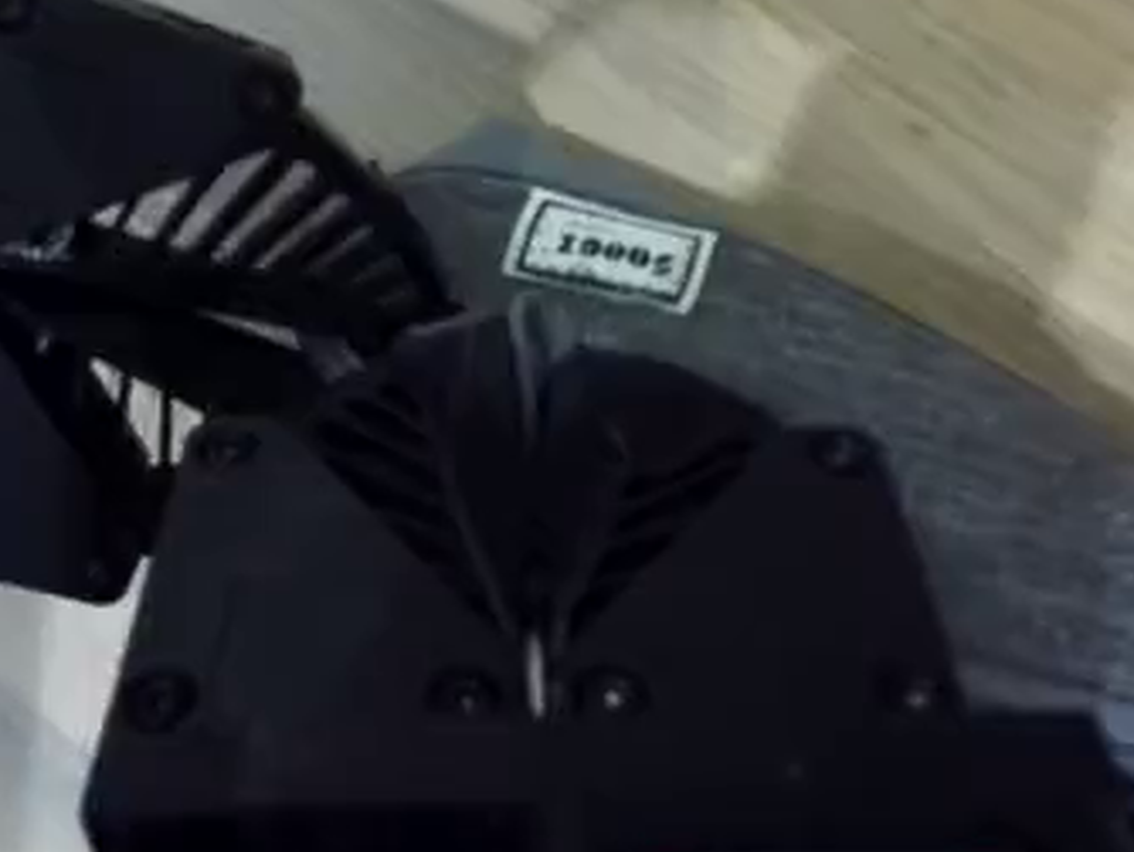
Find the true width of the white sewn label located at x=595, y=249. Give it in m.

My estimate is 0.016 m.

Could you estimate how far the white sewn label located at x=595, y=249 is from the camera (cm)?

About 22.9 cm from the camera.

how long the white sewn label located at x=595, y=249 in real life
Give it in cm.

Roughly 3.5 cm at its longest.

